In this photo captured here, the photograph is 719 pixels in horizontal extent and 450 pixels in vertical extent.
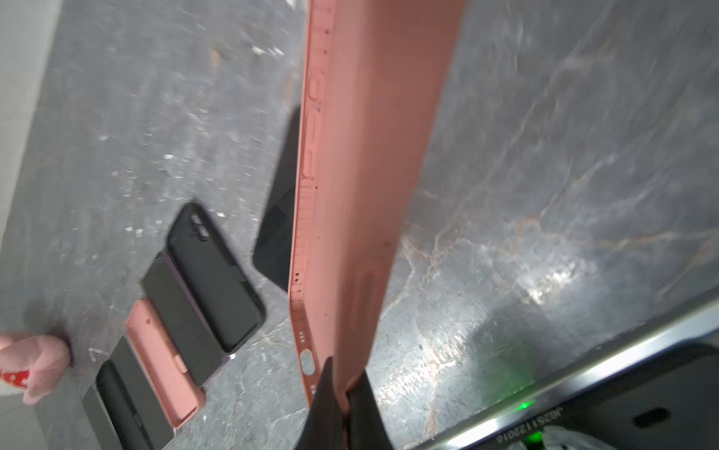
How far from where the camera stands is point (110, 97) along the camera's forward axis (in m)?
0.33

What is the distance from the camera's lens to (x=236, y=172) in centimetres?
25.0

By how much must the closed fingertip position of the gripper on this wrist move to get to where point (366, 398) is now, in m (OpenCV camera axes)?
(0.005, -0.005, -0.024)

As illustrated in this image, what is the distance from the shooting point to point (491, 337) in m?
0.17

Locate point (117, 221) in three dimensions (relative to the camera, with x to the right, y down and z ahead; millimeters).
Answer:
(-314, -5, 345)

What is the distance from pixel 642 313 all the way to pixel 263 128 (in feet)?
0.95

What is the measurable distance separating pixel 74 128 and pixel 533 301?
0.60 meters

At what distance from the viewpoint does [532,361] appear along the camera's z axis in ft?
0.53

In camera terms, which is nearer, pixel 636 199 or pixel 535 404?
pixel 636 199

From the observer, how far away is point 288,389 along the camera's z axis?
24.2cm

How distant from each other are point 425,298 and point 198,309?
244mm

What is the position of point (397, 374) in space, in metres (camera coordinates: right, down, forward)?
(0.040, 0.109, 0.197)

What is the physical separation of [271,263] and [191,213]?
0.385 ft

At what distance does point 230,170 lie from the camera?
253 millimetres

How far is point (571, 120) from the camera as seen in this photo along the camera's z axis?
0.474 ft

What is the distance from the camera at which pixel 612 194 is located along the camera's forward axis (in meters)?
0.14

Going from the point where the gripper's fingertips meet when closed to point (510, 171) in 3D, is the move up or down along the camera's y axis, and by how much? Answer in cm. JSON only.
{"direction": "up", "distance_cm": 8.2}

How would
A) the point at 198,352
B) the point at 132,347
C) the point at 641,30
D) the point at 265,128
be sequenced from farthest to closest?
the point at 132,347, the point at 198,352, the point at 265,128, the point at 641,30

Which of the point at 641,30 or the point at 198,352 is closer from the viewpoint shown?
the point at 641,30

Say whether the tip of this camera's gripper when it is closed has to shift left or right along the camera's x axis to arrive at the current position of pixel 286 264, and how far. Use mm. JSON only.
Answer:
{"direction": "left", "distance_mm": 56}

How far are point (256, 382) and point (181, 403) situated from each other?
131 mm

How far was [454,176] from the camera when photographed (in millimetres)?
171

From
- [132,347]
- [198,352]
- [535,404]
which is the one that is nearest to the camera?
[535,404]

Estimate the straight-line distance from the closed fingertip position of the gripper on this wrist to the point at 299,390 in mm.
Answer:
177

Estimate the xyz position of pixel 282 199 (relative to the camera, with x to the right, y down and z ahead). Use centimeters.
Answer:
(-5.8, -2.2, 23.0)

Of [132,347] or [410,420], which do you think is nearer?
[410,420]

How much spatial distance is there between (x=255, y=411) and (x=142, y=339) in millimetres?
196
